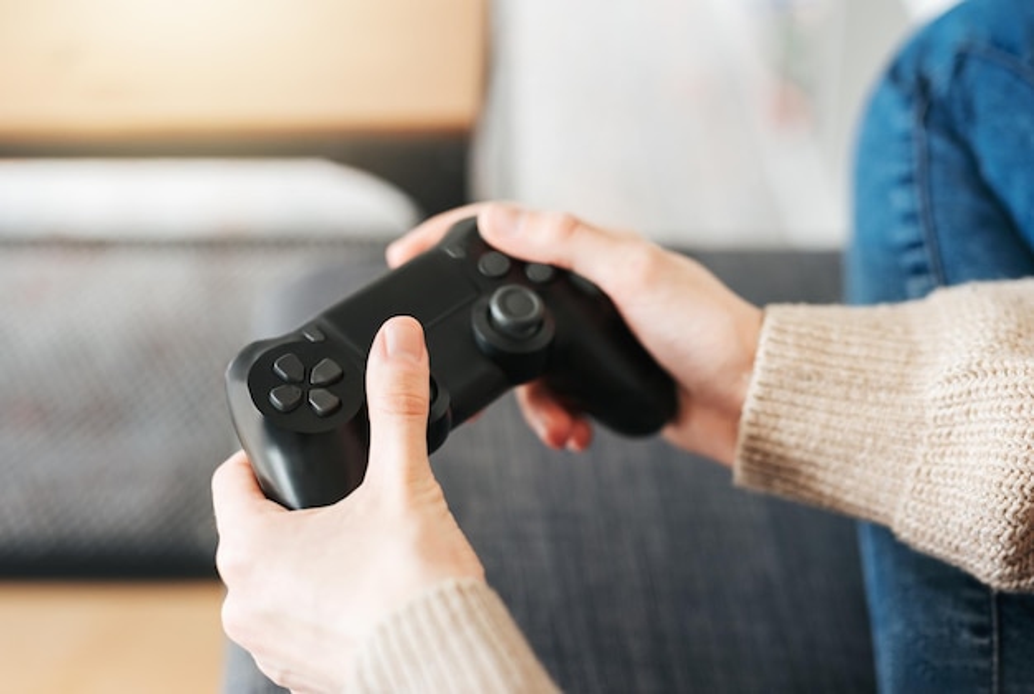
- Estimate the distance from the camera to the black game controller. In inches, please. A rough figure will do.
- 22 inches.
